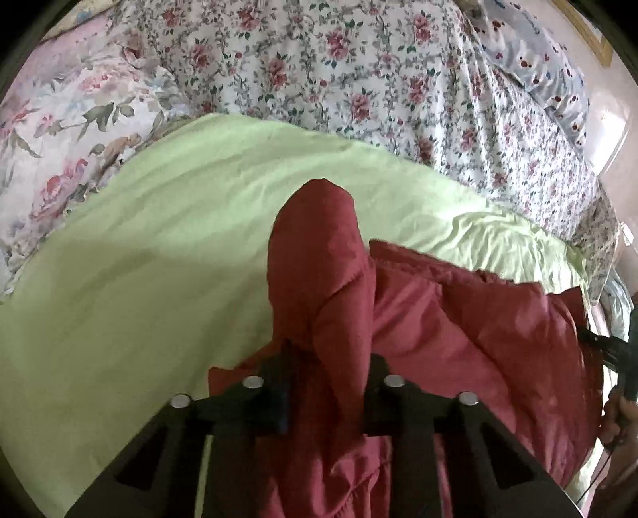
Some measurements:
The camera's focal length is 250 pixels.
Query: In this picture, how far from the camera is the pale green sheet @ (x=139, y=259)? I need it in m. No need to be exact.
Result: 0.25 meters
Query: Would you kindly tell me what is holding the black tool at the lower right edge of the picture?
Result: A person's hand is holding it.
Query: Estimate the distance from the camera to pixel (x=231, y=281). I need it in m. No need to be exact.
Result: 0.28 meters
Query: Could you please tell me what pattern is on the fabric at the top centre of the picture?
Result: It has a floral pattern of small reddish flowers and leaves on a pale background.
Query: What's the straight distance from pixel (x=221, y=316) over to the pale green sheet @ (x=139, y=259)? I need it in m. No need to be exact.
Result: 0.13 meters
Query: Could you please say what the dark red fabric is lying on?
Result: The dark red fabric is lying on a pale green sheet.
